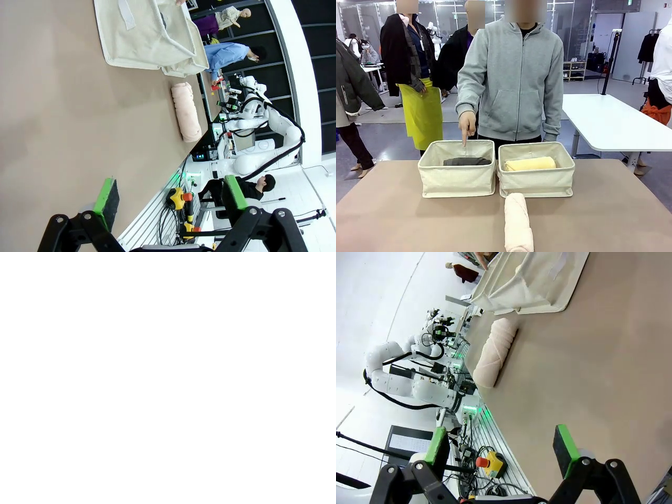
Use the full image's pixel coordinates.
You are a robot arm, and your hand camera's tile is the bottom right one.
For the beige towel at pixel <495, 352>, the width is 79 millimetres.
In the real world, the longest dimension of the beige towel at pixel <495, 352> is about 216 millimetres.
Comparing the baskets at pixel <535, 281> with the beige towel at pixel <495, 352>, the object at greater depth is the beige towel.
The Euclidean distance from the baskets at pixel <535, 281> to the beige towel at pixel <495, 352> measures 258 millimetres.
